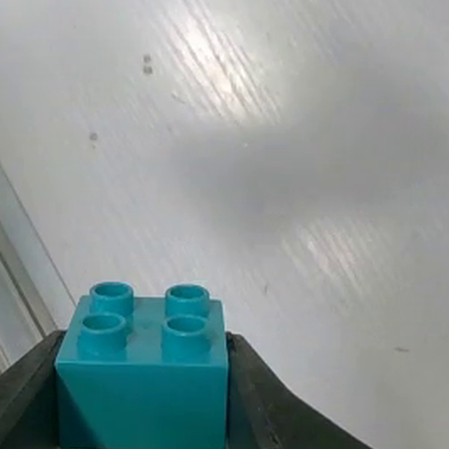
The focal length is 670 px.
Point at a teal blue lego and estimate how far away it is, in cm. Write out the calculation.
Pixel: (144, 360)
Endpoints: (56, 365), (226, 369)
Span in pixels = sqrt((226 - 56)^2 + (369 - 365)^2) = 170 px
Physical span ≈ 3.1 cm
Depth = focal length * physical span / span in pixels = 670 * 3.1 / 170 = 12.2 cm
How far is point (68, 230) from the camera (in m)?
0.300
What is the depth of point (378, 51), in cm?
27.5
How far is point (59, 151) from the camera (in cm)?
30.5
